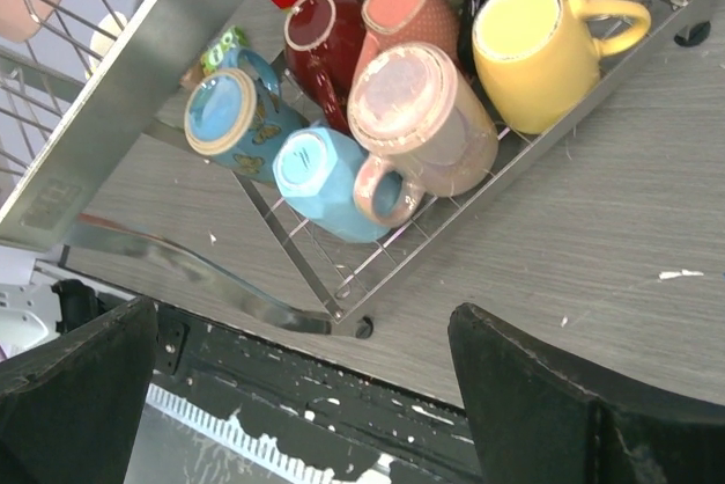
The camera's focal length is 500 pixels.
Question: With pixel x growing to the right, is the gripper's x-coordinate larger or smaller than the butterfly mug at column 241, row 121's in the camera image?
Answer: larger

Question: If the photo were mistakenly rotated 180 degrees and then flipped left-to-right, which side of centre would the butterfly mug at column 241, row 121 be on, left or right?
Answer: left

